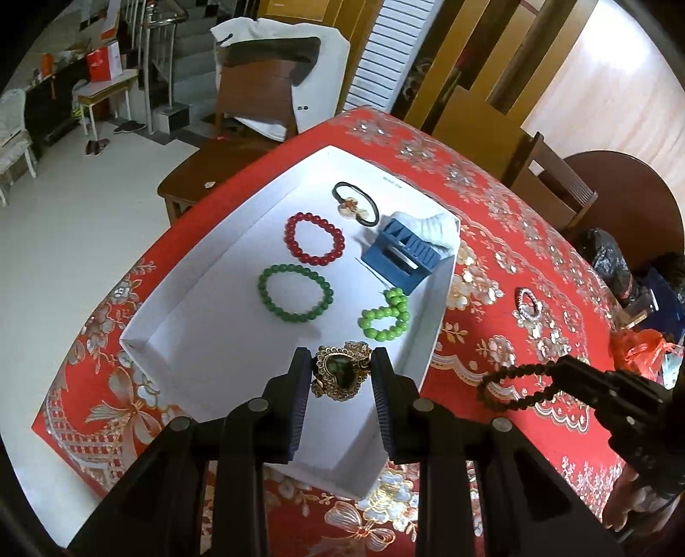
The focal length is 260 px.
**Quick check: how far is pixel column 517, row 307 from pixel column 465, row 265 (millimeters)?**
Somewhere around 110 millimeters.

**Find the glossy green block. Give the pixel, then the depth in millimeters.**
This photo doesn't show any glossy green block.

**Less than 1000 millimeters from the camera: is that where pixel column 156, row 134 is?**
no

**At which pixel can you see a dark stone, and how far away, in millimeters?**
column 341, row 375, 122 millimeters

